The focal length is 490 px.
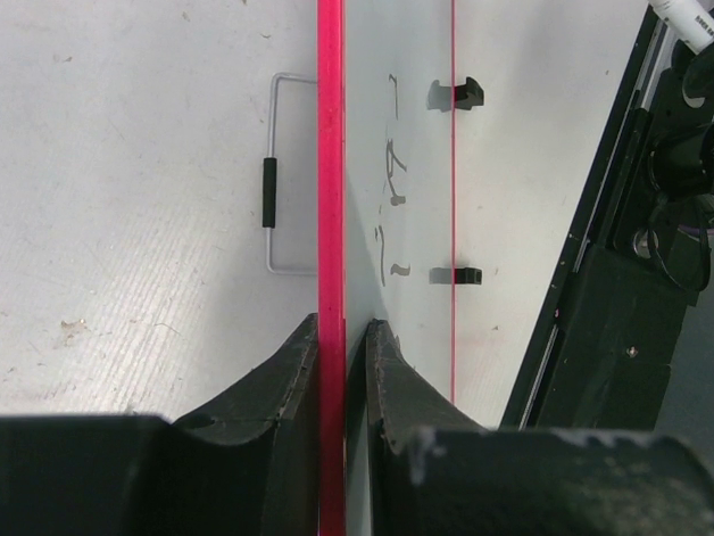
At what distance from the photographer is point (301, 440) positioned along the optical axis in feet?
0.287

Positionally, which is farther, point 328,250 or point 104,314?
point 104,314

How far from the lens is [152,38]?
35.6 cm

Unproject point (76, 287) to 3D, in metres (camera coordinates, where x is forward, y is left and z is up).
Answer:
(0.343, 0.195, -0.013)

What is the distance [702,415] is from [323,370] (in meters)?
0.548

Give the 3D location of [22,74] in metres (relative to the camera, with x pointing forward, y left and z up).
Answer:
(0.333, 0.227, 0.131)

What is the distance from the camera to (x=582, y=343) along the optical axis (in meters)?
0.458

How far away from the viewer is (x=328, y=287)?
4.54 inches

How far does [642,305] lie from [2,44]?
22.41 inches

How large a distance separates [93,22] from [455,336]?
36.4cm

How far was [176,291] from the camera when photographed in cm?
36.1

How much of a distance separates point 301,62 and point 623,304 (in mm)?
369

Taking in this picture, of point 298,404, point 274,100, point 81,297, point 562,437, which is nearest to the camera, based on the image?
point 562,437

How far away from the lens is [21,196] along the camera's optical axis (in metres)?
0.333

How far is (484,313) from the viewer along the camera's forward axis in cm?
43.1

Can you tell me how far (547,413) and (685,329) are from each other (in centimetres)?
18.0

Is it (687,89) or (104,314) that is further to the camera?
(104,314)

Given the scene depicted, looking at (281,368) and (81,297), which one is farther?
(81,297)

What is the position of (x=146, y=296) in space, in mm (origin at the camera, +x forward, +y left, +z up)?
(356, 152, -20)

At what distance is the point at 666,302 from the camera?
484 mm

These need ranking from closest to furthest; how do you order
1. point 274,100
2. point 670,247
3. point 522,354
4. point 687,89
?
point 687,89
point 274,100
point 522,354
point 670,247

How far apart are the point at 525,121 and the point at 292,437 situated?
43.1cm

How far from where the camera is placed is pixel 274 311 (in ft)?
1.251
